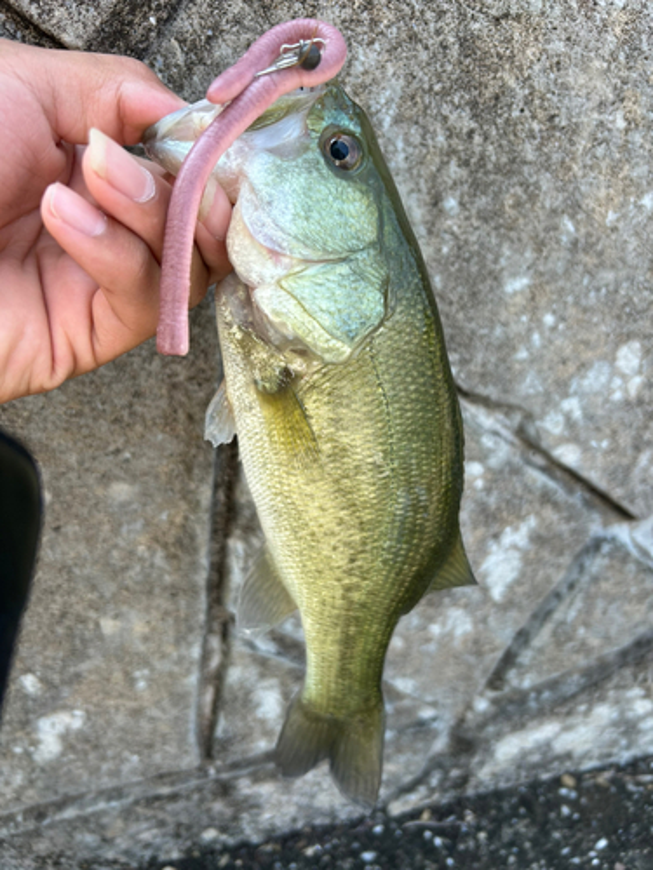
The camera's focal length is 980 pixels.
Give me the depth of the pink rubber worm lure. No need to be exact.

Close to 32 cm.

How far is the surface at (276,160) from where the picture was taken? No need to be exact.

The camera is 36 cm from the surface at (276,160).

Give the depth of the surface at (370,310) relative to the camera. No need to be exact.

Looks like 38 cm.

